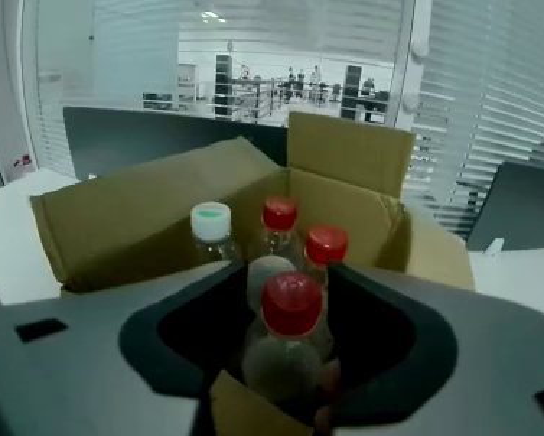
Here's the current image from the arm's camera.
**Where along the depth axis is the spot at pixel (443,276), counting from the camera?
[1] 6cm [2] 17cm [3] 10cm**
[2]

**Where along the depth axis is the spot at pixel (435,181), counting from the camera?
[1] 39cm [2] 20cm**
[1]

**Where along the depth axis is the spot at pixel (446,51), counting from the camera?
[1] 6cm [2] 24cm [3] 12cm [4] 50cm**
[2]

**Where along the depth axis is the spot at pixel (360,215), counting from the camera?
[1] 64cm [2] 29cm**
[2]

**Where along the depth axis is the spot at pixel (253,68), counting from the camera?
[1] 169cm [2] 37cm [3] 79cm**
[2]

